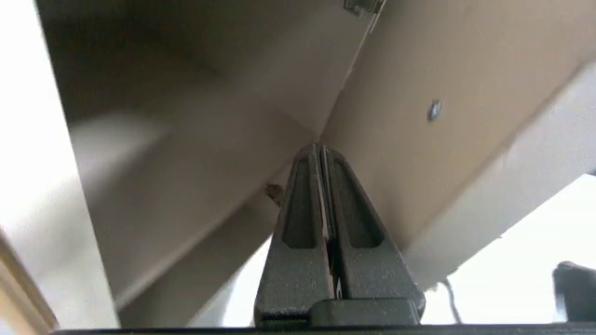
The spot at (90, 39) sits twenty-one inches from the camera.
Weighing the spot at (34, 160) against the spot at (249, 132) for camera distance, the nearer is the spot at (34, 160).
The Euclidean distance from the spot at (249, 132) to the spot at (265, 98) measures four inches.
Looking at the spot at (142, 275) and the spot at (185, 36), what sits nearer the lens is the spot at (142, 275).
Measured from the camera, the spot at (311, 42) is eighteen inches away.
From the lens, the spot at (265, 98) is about twenty-one inches away.
